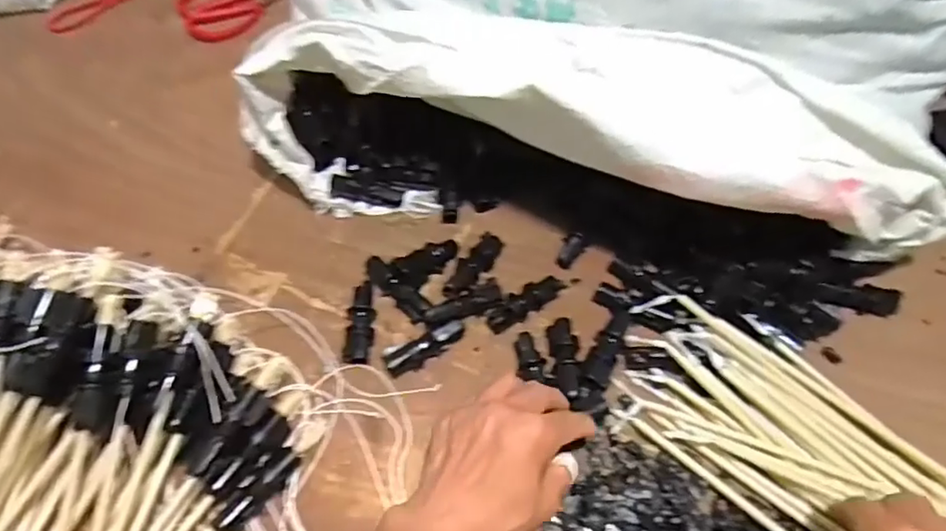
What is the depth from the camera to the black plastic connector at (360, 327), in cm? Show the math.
Opposite edges: (366, 280), (355, 364)
Actual size parallel to the image plane ≈ 6.8 cm
Apparent size = √((366 − 355)² + (364 − 280)²) = 85 px
Focal length ≈ 600 px
Depth = focal length × actual size ÷ apparent size = 600 × 6.8 ÷ 85 = 48.0 cm
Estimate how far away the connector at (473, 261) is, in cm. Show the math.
Opposite edges: (499, 238), (444, 295)
Actual size parallel to the image plane ≈ 6.7 cm
Apparent size = √((499 − 444)² + (295 − 238)²) = 79 px
Depth = focal length × actual size ÷ apparent size = 600 × 6.7 ÷ 79 = 50.9 cm
